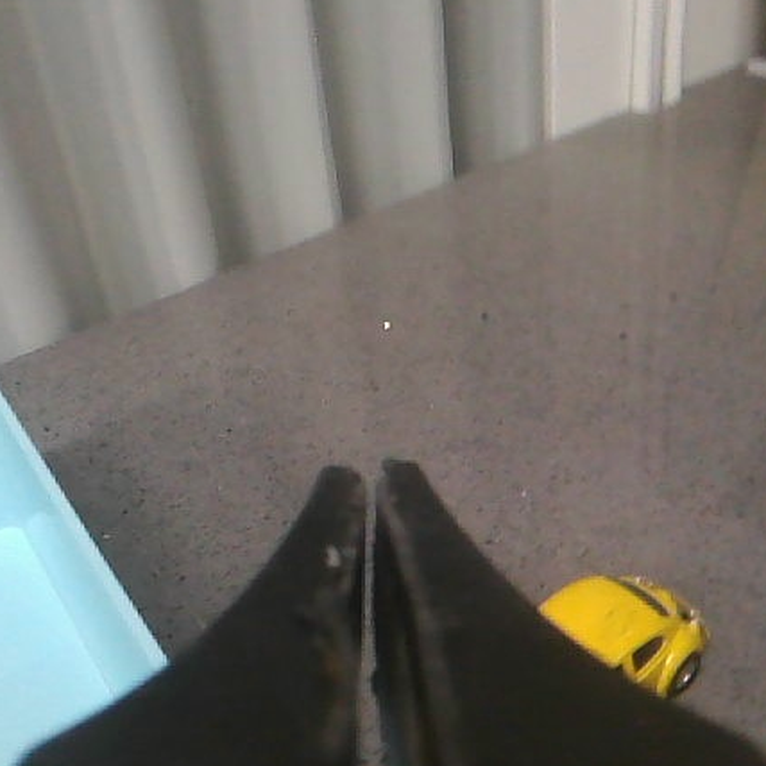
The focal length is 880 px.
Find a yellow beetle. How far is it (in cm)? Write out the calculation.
Position in the image: (638, 625)
Endpoints: (572, 584), (699, 668)
Size in the image = √((699 - 572)² + (668 - 584)²) = 152 px
True size ≈ 5.6 cm
Distance from the camera = focal length · true size / size in the image = 880 · 5.6 / 152 = 32.4 cm
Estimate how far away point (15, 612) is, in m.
0.39
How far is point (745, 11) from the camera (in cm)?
97.7
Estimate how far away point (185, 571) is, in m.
0.41
